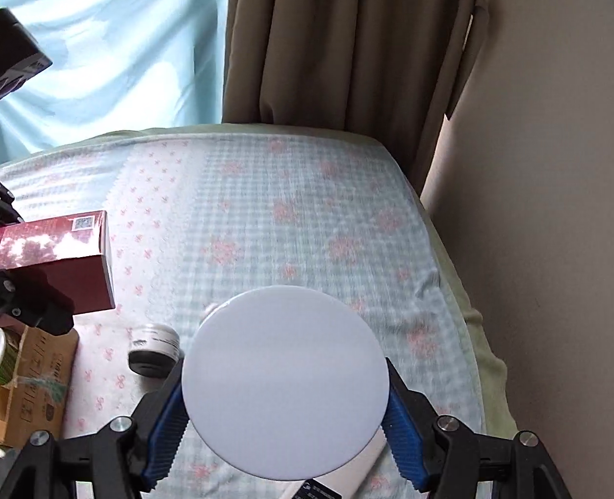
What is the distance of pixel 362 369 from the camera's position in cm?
9.1

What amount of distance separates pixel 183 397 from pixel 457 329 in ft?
1.247

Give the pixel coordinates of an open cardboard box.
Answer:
(32, 387)

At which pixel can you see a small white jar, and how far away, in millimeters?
(154, 348), 247 millimeters

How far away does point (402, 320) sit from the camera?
36.2 centimetres

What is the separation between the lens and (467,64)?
0.530 meters

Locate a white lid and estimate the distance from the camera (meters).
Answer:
(284, 387), 0.085 meters

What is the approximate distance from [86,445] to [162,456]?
24 mm

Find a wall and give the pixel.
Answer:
(575, 196)

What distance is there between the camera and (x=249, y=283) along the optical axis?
36.6cm

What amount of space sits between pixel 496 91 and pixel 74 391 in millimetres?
889

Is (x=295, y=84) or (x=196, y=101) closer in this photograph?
(x=295, y=84)

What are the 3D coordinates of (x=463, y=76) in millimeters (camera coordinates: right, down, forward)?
(380, -423, 557)

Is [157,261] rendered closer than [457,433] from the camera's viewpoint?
No

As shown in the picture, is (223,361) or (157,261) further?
(157,261)

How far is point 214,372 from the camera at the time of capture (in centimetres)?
8.5

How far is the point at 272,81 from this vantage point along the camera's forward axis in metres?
0.635

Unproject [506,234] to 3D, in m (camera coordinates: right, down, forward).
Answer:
(0.415, -0.044, 0.521)

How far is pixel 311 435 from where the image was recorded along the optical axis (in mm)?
77

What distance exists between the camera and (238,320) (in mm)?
96

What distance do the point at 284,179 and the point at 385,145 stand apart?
16.22 inches
